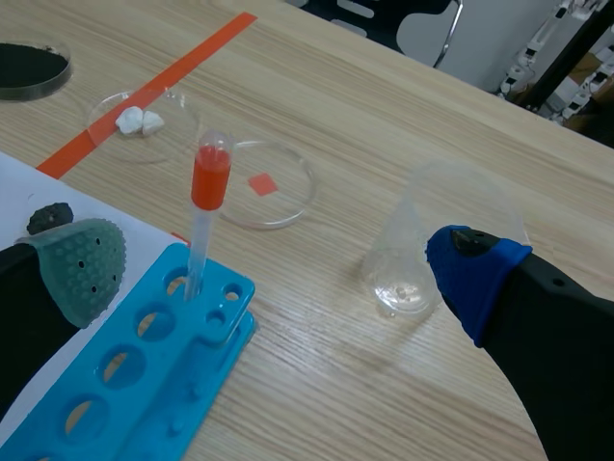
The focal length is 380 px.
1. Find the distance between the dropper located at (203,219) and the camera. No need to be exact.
14 centimeters.
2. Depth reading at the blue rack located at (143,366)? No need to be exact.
16 centimeters.
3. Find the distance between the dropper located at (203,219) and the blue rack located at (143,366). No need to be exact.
7 centimeters.
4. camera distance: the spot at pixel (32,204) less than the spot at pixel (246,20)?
Yes.
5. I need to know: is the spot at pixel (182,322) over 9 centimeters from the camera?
Yes.
